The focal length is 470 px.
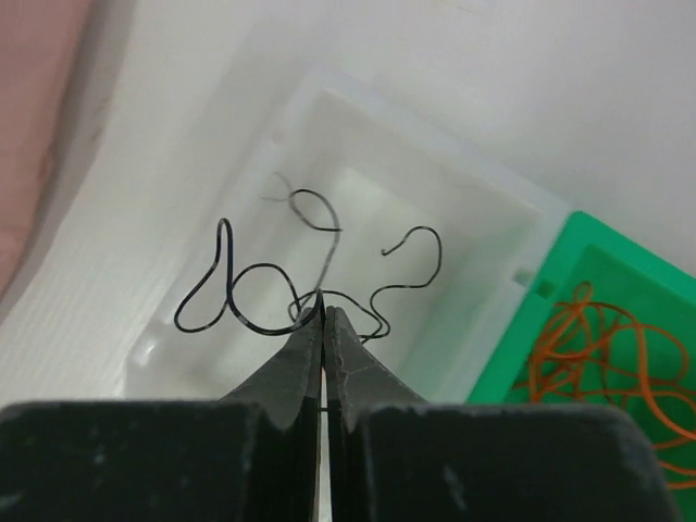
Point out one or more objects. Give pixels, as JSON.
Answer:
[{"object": "glossy clear bin", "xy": [436, 147]}]

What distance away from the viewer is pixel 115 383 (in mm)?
248

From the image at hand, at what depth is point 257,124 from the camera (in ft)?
0.865

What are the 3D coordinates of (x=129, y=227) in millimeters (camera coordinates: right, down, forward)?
(-121, -18, 254)

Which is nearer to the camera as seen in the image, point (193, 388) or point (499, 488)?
point (499, 488)

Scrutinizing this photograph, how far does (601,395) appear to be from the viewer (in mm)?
249

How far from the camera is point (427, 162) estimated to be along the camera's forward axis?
0.199m

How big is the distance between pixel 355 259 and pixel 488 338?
3.73 inches

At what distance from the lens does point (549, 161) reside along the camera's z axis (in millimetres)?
272

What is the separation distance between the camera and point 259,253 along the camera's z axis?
0.842 feet

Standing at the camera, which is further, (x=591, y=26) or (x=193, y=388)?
(x=591, y=26)

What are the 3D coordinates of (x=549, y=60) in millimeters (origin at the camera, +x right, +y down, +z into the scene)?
(117, -117, 277)

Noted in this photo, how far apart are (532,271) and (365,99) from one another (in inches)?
3.73

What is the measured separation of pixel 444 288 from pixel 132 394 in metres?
0.179

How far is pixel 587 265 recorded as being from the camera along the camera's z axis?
0.196 meters

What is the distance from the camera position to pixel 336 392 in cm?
8.2

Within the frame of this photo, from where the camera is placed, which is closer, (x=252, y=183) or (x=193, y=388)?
(x=252, y=183)

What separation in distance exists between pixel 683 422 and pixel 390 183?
178mm
